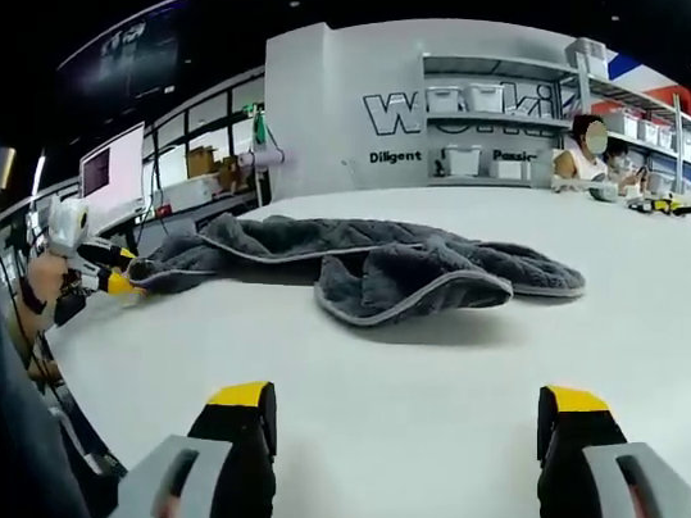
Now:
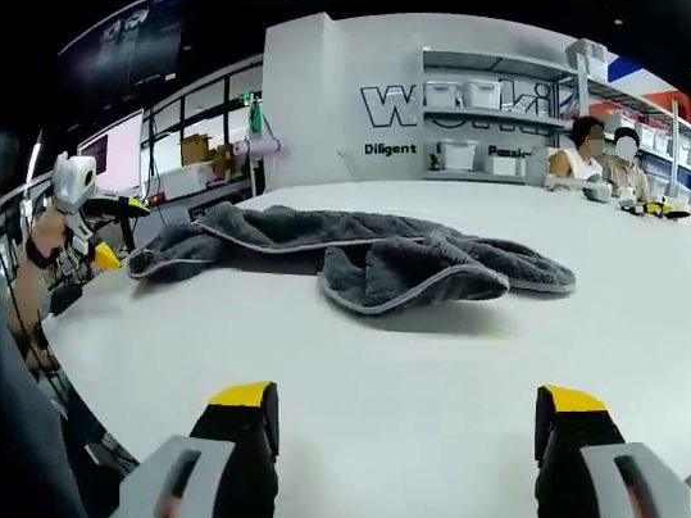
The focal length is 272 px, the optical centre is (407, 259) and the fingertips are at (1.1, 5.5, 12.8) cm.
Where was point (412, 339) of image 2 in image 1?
[412, 349]
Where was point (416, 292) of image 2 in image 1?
[412, 301]
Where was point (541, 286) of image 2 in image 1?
[547, 290]
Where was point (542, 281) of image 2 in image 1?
[549, 285]
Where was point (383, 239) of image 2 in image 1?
[381, 246]
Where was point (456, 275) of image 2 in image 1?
[454, 281]
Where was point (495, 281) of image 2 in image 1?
[497, 287]
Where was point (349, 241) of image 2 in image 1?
[345, 249]
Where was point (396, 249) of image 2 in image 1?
[393, 256]
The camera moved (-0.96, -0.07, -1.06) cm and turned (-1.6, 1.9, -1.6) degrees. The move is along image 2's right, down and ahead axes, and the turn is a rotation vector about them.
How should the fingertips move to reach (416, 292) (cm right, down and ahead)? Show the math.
In image 1: (412, 301)
Lens distortion: small
With the camera's turn undone = (412, 301) rotated by (1.6, -1.9, 1.6) degrees = (402, 293)
Disparity in x = 402 - 416 = -14 px
Pixels from centre = 402 - 407 = -5 px
Depth = (focal length * move right - pixels from centre * move ahead) / disparity = (272 * (-0.96) - (-5) * (-1.06)) / (-14) = (-261.12 - 5.3) / (-14) = -266.42 / (-14) = 19.0 cm
Right of the camera = (x - centre x) * depth / focal length = (416 - 407) * 19.0 / 272 = 0.6 cm
Down from the camera = (y - centre y) * depth / focal length = (292 - 259) * 19.0 / 272 = 2.3 cm
Offset = (right, down, depth) - fingertips = (0.6, 2.3, 19.0) - (1.1, 5.5, 12.8) = (-0.5, -3.2, 6.2) cm
Is that point where the fingertips would close? no
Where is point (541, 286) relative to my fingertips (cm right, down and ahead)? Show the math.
In image 1: (547, 290)
Lens distortion: too large to triangulate
Depth ≈ 23.7 cm
Right of the camera ≈ 12.8 cm
Down from the camera ≈ 2.6 cm
Offset = (right, down, depth) - fingertips = (12.8, 2.6, 23.7) - (1.1, 5.5, 12.8) = (11.7, -2.9, 10.9) cm
Is that point where the fingertips would close? no
